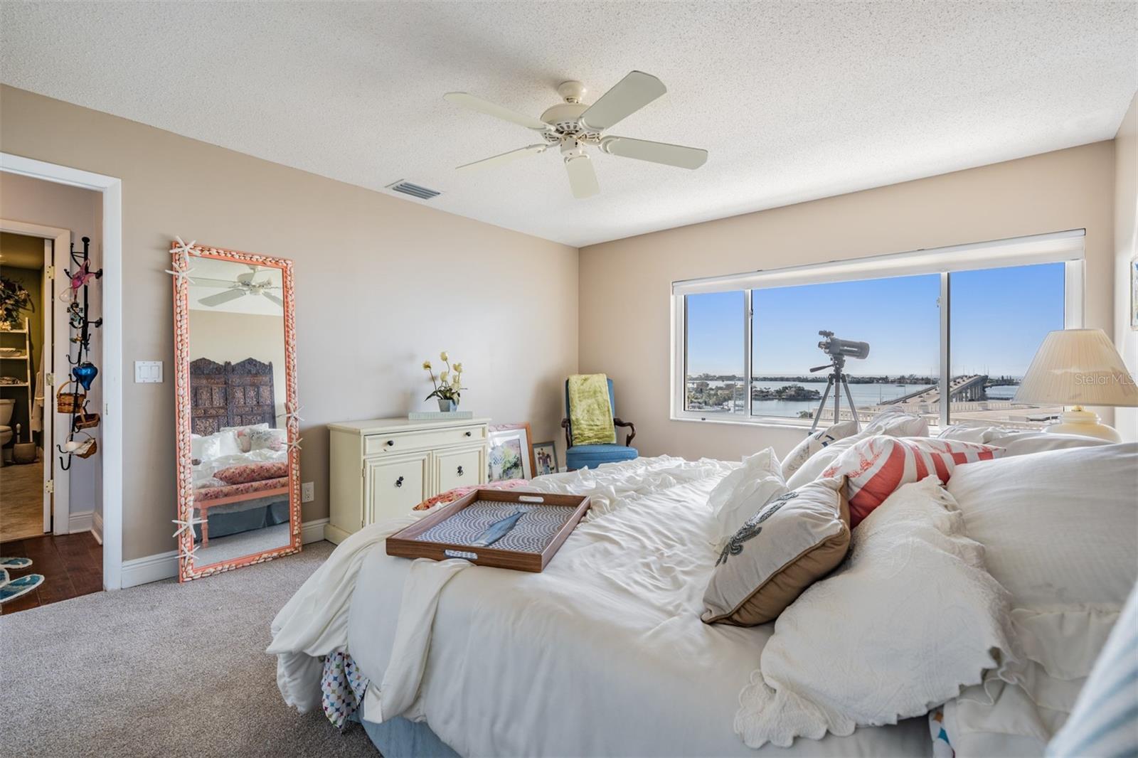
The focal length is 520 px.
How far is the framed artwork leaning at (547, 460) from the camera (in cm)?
523.0
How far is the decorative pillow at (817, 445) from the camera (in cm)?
223.4
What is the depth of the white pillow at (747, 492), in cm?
169.3
